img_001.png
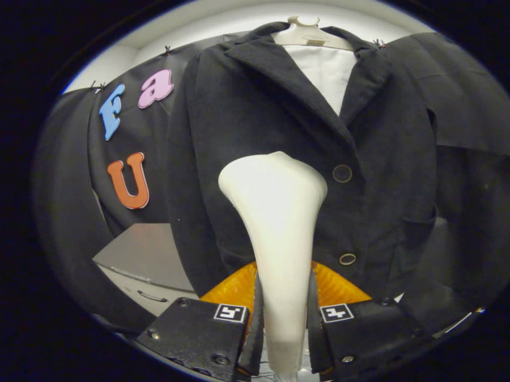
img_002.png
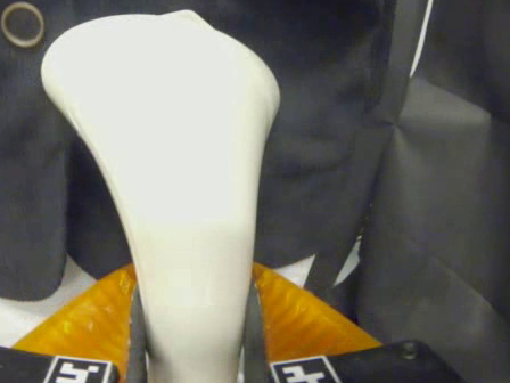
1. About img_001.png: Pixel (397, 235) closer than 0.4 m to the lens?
Yes
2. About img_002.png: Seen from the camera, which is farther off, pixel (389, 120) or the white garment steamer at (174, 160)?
Pixel (389, 120)
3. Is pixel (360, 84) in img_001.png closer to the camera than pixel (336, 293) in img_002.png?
Yes
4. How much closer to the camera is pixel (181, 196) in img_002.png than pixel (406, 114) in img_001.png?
0.022 m
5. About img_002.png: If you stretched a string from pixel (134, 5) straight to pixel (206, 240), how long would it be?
0.121 m
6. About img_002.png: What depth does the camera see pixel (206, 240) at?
0.118 m
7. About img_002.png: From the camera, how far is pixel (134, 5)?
0.138 m
